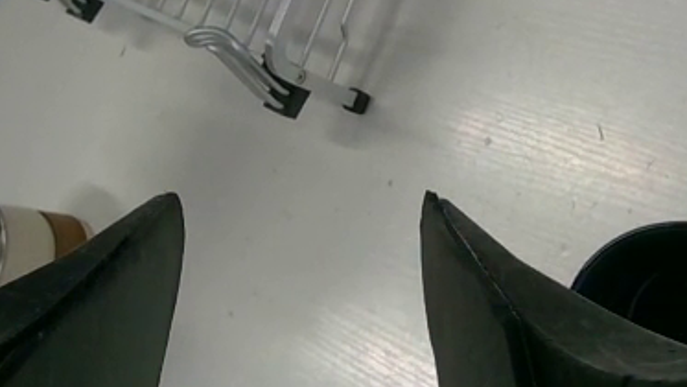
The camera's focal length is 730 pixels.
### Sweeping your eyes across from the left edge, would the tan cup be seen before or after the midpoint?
Before

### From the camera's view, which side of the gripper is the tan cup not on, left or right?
Right

